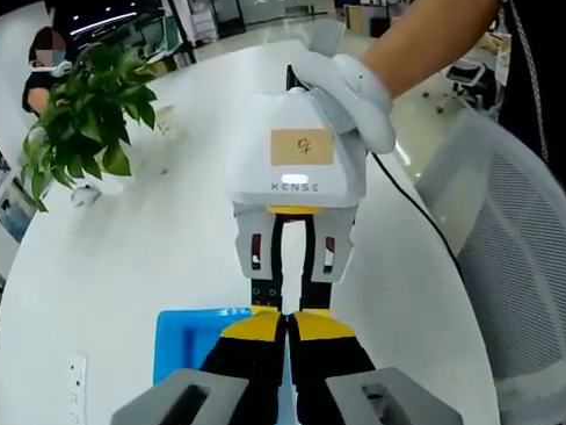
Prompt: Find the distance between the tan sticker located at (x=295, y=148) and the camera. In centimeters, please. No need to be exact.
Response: 10 cm

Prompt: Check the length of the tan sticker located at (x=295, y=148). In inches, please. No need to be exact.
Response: 1 in

